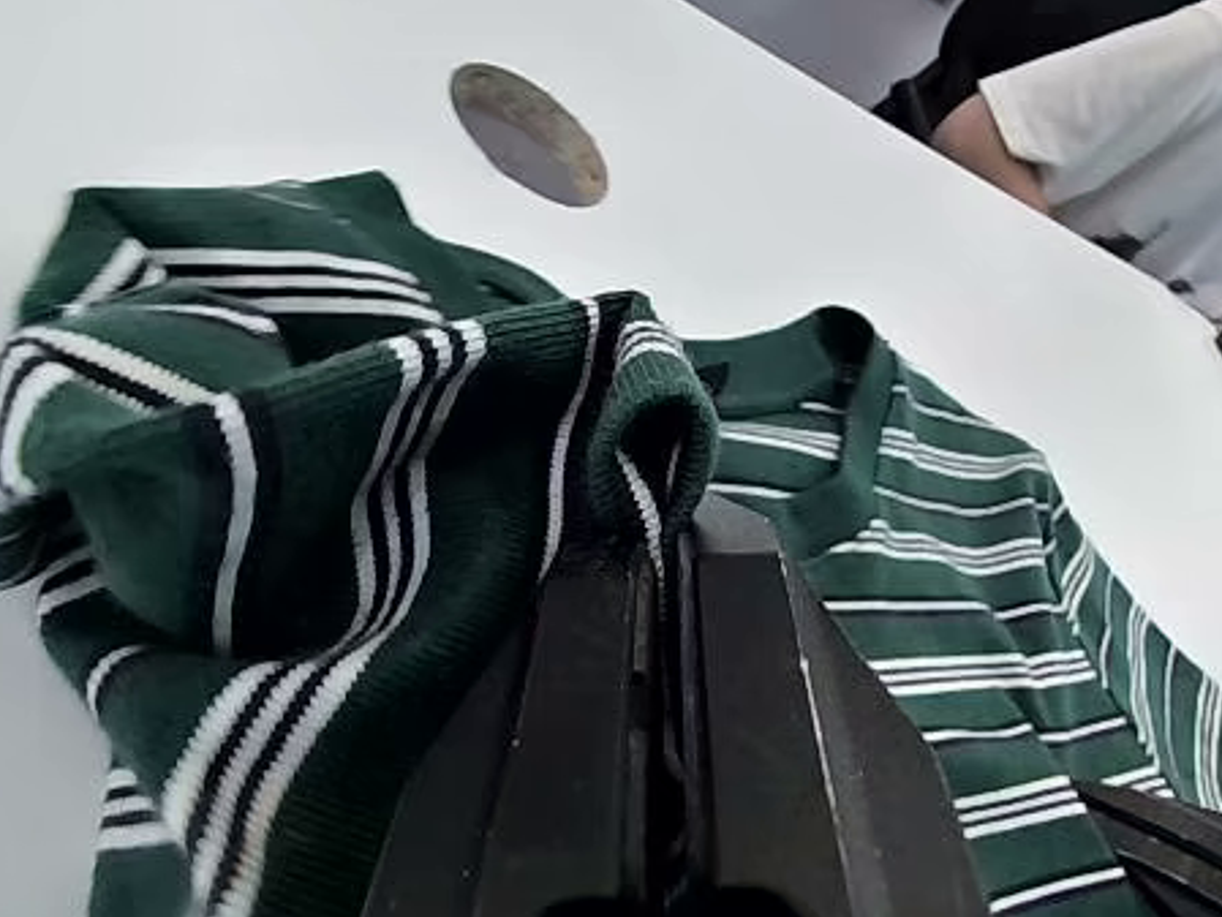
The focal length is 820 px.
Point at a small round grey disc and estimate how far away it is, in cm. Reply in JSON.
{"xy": [526, 134], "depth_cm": 27.0}
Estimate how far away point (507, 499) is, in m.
0.090
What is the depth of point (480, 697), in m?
0.065
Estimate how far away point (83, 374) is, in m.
0.105
